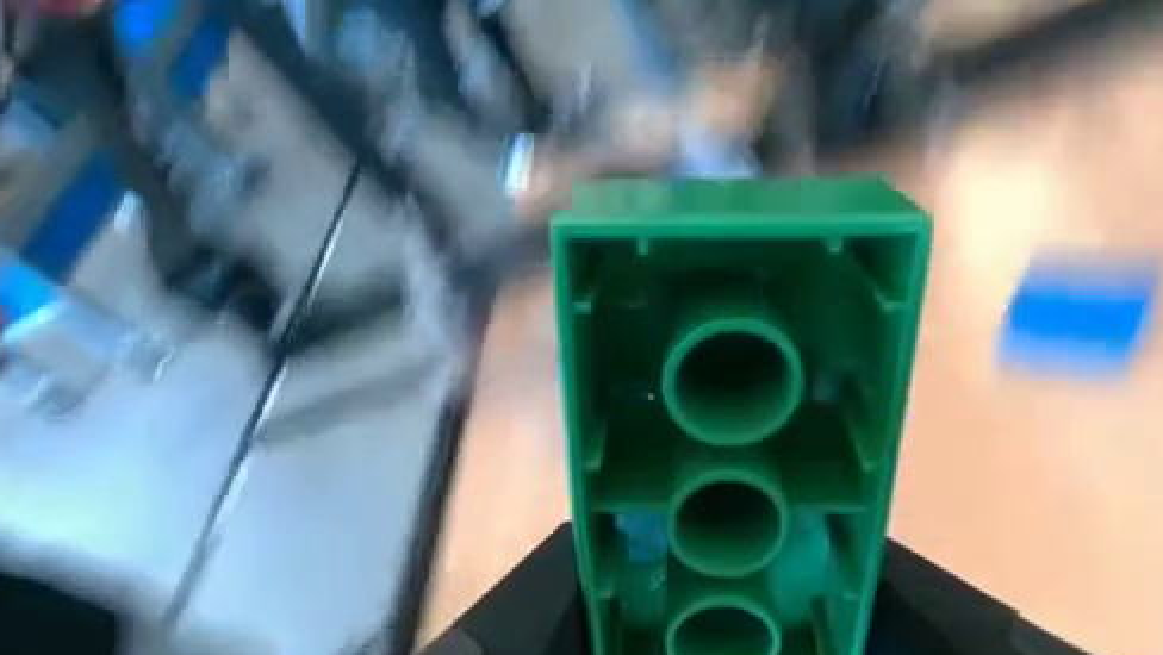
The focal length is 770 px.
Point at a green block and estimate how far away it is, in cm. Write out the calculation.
Location: (739, 284)
Edge pixels: (571, 467), (895, 463)
Span in pixels = sqrt((895 - 571)**2 + (467 - 463)**2) = 324 px
Real span ~ 3.2 cm
Depth = focal length * real span / span in pixels = 770 * 3.2 / 324 = 7.6 cm
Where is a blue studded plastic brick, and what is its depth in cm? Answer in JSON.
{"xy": [1080, 308], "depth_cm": 42.2}
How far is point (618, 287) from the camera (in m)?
0.083
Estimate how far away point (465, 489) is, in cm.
57.9
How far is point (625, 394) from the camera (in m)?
0.089
